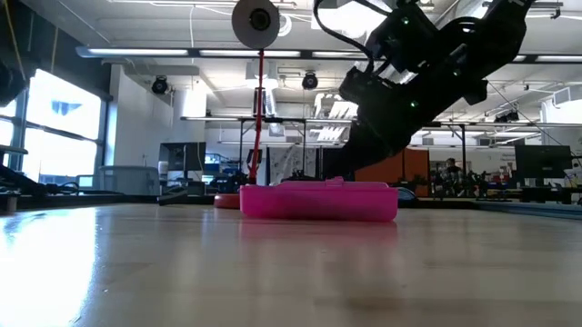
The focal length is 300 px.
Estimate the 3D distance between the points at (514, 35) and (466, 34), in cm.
5.4
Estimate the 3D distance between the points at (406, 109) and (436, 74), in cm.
5.2
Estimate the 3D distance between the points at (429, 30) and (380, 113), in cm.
15.2
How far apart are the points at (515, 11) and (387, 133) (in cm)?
24.7
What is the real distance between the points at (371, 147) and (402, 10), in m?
0.168
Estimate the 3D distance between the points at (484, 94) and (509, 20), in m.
0.091
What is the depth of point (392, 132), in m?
0.291
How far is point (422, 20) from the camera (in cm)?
36.9
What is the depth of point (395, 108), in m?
0.355
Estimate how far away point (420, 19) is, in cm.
36.9
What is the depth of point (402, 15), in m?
0.349
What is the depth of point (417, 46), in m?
0.347
